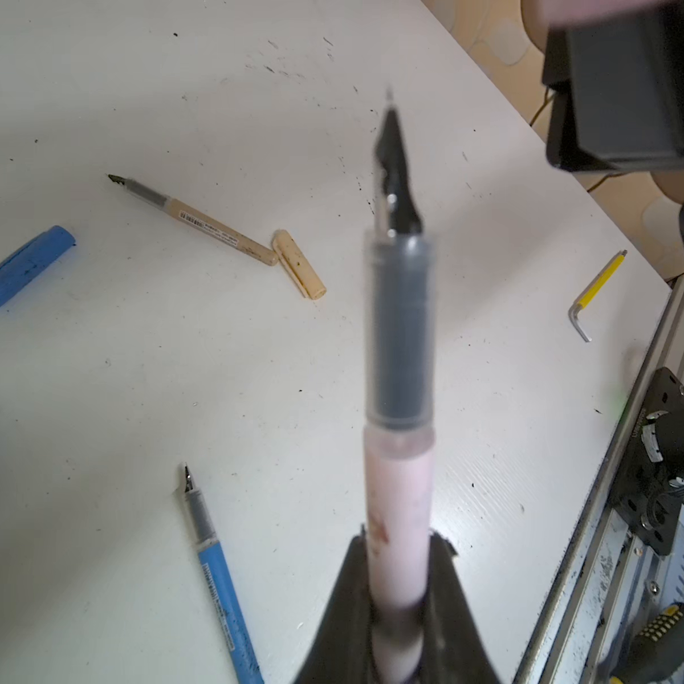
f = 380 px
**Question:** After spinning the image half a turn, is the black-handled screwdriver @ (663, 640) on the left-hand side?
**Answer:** Yes.

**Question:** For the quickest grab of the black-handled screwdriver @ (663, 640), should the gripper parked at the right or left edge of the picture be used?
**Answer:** Right.

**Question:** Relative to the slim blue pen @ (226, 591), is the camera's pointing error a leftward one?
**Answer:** No.

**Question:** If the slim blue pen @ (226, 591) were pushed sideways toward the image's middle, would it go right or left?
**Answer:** Right.

